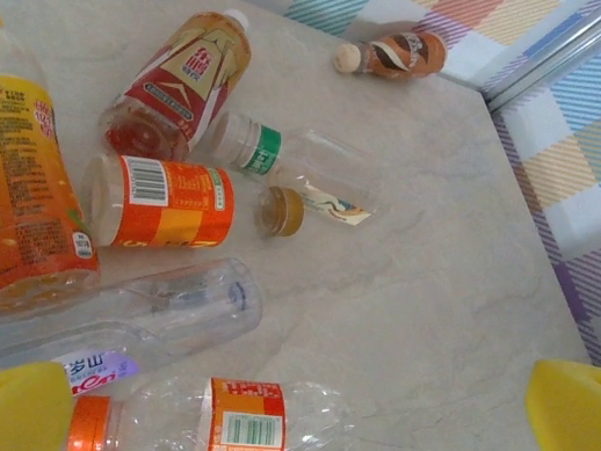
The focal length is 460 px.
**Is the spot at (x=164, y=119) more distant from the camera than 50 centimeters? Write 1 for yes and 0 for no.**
0

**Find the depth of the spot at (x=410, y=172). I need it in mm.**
541 millimeters

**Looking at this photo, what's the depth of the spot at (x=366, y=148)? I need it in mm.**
512 millimeters

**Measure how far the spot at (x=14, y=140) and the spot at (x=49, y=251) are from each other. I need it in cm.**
6.7 centimeters

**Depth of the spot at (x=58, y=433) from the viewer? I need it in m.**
0.090 meters

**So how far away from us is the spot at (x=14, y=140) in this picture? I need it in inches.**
9.6 inches

